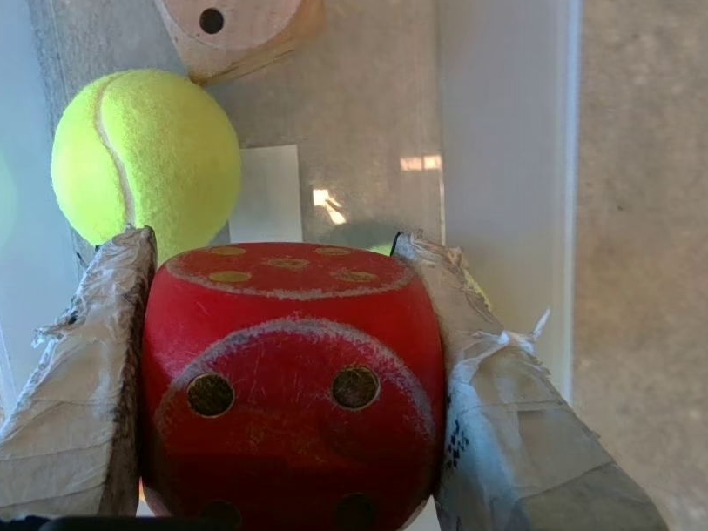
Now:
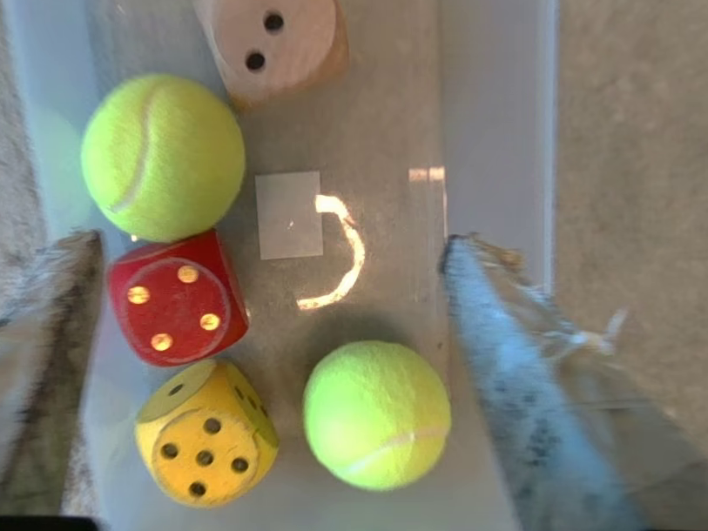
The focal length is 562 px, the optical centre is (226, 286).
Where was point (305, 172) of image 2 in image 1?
[280, 147]
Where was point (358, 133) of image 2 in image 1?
[341, 100]
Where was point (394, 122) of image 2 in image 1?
[382, 87]
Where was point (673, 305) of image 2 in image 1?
[699, 294]
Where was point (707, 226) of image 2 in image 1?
out of view
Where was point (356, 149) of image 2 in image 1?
[339, 119]
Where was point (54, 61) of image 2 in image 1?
out of view
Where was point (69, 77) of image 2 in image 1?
[3, 37]
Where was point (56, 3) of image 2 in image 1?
out of view
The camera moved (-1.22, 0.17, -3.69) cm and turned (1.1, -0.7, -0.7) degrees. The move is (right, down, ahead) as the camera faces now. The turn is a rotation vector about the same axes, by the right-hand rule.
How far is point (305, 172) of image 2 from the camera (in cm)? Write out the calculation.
Same point in image 1: (280, 147)
Lens distortion: small
With the camera's turn undone = (280, 147) rotated by (-1.1, 0.7, 0.7) degrees = (288, 159)
Disparity in x = 288 - 305 = -17 px
Pixels from centre = 288 - 226 = 62 px
Depth = (focal length * move right - pixels from centre * move ahead) / disparity = (562 * (-1.22) - 62 * (-3.69)) / (-17) = (-685.64 - (-228.78)) / (-17) = -456.86 / (-17) = 26.9 cm
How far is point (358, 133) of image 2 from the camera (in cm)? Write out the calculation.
Same point in image 1: (341, 100)
Lens distortion: small
With the camera's turn undone = (341, 100) rotated by (-1.1, 0.7, 0.7) degrees = (350, 113)
Disparity in y = 113 - 133 = -20 px
Pixels from centre = 113 - 286 = -173 px
Depth = (focal length * move down - pixels from centre * move ahead) / disparity = (562 * 0.17 - (-173) * (-3.69)) / (-20) = (95.54 - 638.37) / (-20) = -542.83 / (-20) = 27.1 cm
